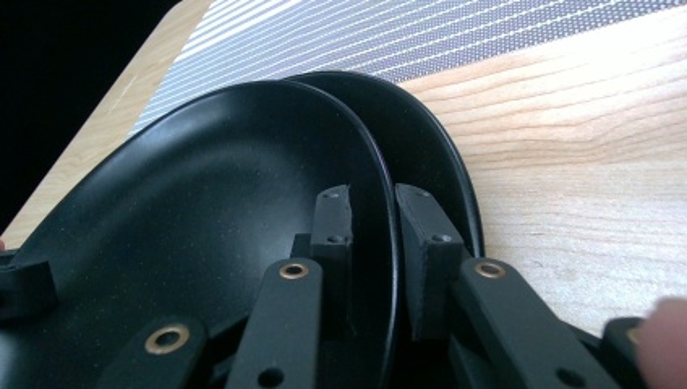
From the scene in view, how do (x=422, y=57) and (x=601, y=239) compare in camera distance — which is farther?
(x=422, y=57)

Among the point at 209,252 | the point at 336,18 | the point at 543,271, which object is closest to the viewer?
the point at 543,271

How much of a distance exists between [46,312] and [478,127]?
0.229m

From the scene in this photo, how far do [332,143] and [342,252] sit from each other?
76 mm

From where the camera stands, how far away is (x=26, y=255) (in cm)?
18.7

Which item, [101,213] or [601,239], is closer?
[601,239]

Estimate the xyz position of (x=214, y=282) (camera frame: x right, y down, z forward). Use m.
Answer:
(-0.060, 0.042, 0.165)

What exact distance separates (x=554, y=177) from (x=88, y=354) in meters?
0.215

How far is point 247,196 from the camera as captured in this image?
180 mm

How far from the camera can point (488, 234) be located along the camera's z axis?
0.423 feet

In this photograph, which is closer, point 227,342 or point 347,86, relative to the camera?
point 227,342

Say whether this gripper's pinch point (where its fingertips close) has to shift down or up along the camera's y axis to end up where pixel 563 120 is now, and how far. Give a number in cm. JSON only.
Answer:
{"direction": "up", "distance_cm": 3.5}

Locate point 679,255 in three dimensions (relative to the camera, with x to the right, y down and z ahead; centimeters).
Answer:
(9.4, 1.7, 9.8)

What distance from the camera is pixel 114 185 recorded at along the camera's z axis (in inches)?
8.23

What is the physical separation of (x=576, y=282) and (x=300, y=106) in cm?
12.8

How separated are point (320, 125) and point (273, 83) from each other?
4.2 cm

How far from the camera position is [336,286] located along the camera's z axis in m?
0.074

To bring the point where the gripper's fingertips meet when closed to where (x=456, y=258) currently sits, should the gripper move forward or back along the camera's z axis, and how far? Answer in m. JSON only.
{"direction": "back", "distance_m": 0.040}

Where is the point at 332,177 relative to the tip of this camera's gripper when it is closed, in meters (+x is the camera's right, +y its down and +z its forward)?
(-0.013, -0.013, 0.026)

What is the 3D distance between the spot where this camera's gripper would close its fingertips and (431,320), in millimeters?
44

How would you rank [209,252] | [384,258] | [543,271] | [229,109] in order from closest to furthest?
[384,258] → [543,271] → [209,252] → [229,109]

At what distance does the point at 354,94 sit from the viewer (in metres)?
0.161

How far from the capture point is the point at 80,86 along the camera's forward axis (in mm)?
1037

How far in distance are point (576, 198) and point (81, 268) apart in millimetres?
237

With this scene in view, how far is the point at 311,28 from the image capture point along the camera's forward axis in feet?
0.955

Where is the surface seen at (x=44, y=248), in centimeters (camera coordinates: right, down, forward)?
(-16.5, 3.0, 19.3)

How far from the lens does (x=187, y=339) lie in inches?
2.14
